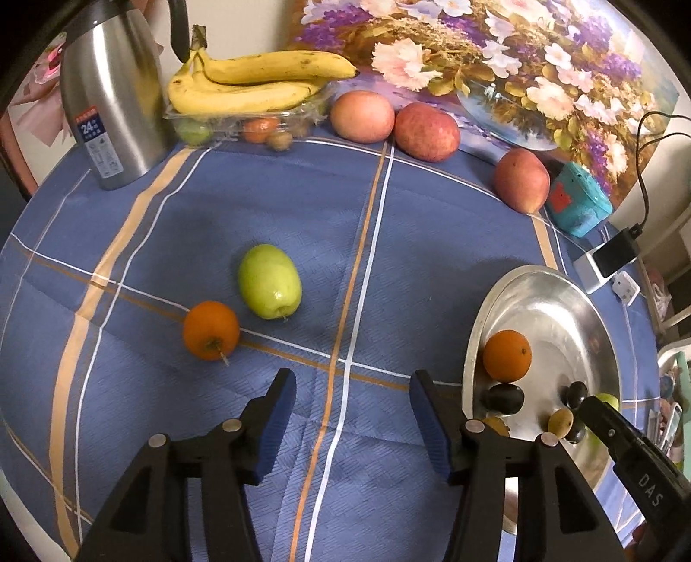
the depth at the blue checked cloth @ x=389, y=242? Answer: 0.209m from the camera.
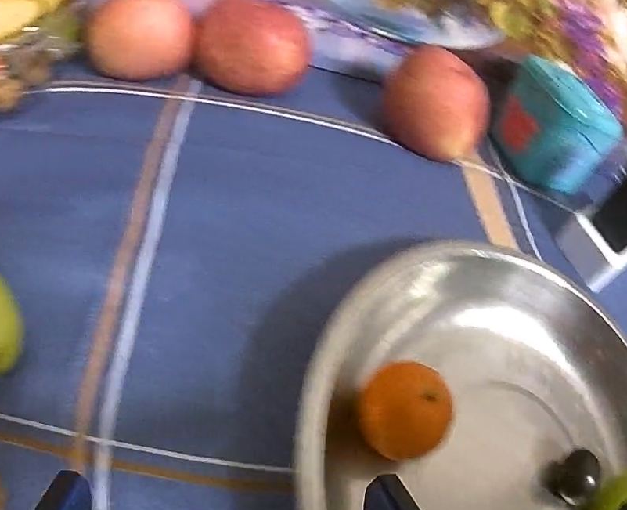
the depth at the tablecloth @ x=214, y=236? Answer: 0.227m from the camera.
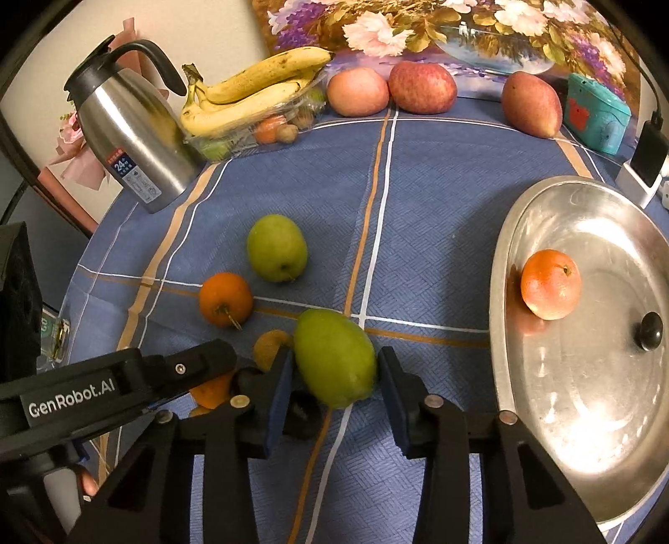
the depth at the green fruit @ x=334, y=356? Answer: 0.106m from the camera.
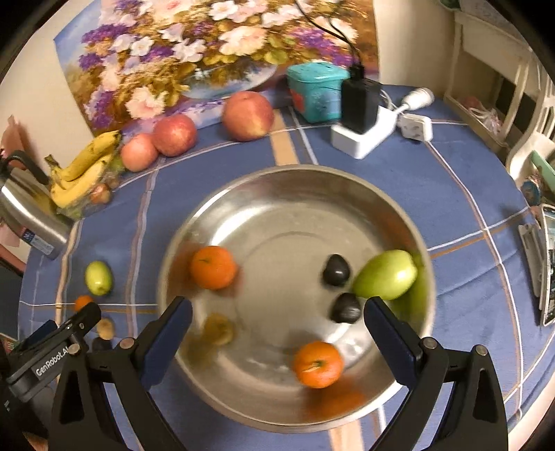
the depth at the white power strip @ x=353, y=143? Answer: 0.231m from the camera.
